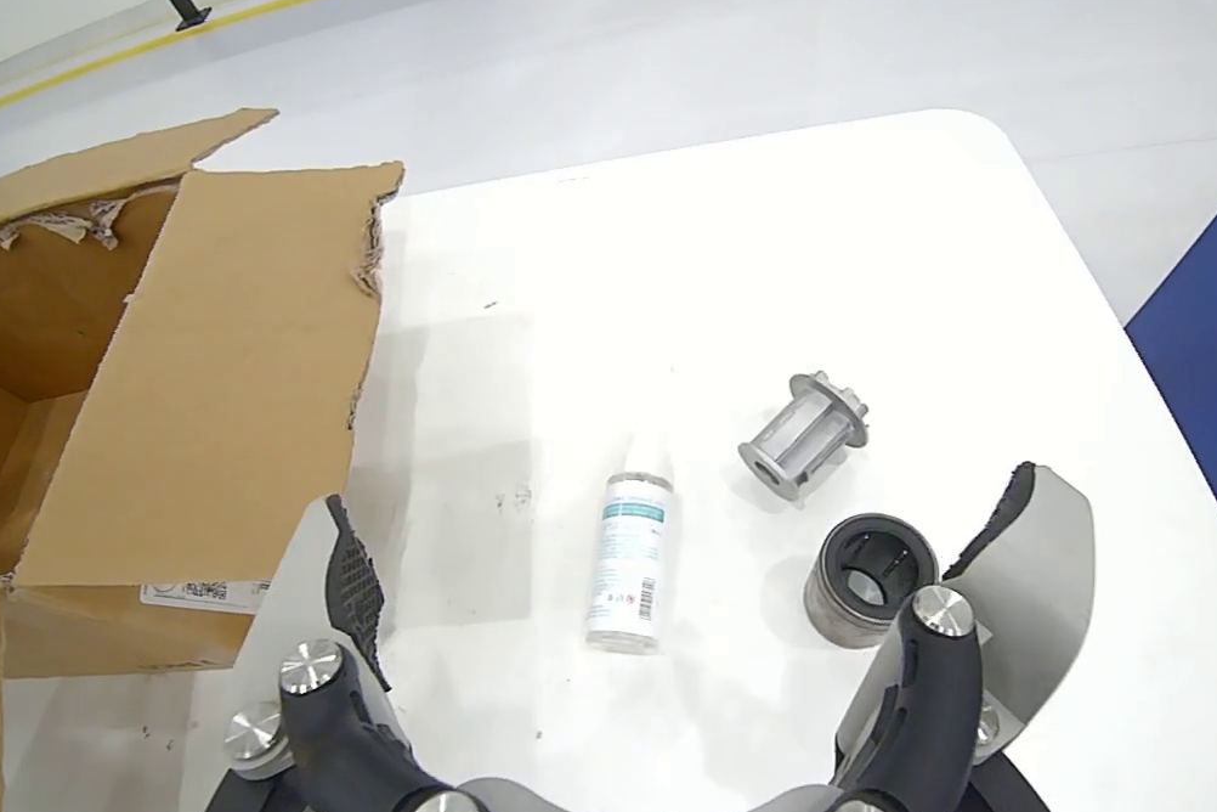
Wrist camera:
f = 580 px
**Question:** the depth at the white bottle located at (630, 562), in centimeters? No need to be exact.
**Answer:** 31 centimeters.

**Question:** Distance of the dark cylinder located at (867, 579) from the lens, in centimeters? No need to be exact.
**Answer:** 28 centimeters.

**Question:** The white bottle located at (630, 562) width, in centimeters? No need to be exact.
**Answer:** 4 centimeters.

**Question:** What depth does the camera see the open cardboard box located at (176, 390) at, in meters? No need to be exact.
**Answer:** 0.24 meters.

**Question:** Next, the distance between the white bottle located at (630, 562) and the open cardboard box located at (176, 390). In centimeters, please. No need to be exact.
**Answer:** 22 centimeters.

